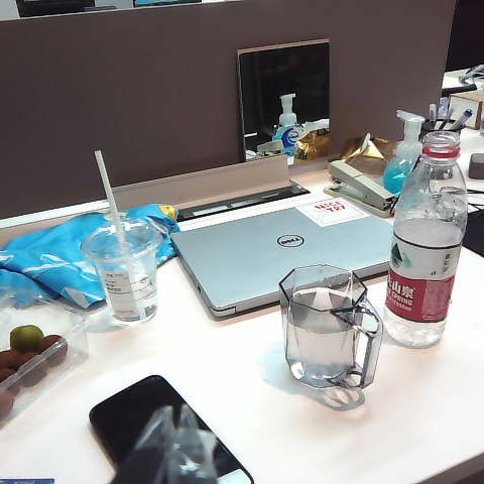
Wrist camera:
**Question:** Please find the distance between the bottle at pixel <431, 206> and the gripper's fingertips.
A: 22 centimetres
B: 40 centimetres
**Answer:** B

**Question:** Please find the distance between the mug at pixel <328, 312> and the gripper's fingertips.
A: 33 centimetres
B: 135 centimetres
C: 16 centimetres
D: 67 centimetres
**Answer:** A

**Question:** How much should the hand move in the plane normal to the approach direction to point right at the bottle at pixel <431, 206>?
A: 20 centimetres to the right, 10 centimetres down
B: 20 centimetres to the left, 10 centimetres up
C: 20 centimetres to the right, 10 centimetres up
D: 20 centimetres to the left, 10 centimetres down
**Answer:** A

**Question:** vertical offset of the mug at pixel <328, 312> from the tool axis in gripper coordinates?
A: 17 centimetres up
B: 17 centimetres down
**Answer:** B

